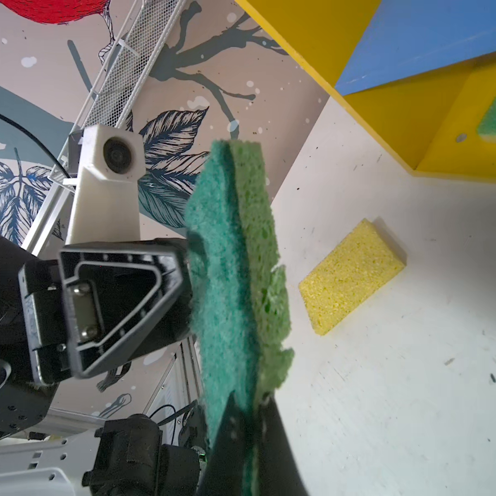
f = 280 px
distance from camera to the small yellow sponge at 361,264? 0.31 meters
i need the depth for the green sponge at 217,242 0.09 meters
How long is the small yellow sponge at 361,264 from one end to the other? 0.12 meters
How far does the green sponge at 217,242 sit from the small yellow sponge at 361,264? 0.25 meters
